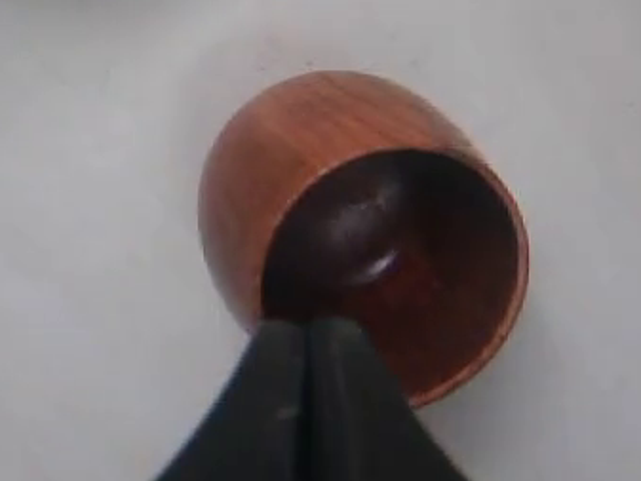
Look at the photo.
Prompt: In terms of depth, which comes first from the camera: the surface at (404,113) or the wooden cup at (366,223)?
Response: the surface at (404,113)

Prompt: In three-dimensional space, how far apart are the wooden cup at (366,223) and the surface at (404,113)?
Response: 2.4 inches

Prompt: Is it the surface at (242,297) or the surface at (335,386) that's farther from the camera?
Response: the surface at (242,297)

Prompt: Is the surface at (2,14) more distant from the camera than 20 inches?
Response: nope

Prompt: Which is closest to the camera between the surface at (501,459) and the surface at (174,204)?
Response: the surface at (174,204)

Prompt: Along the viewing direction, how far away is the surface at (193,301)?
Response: 11.0 inches

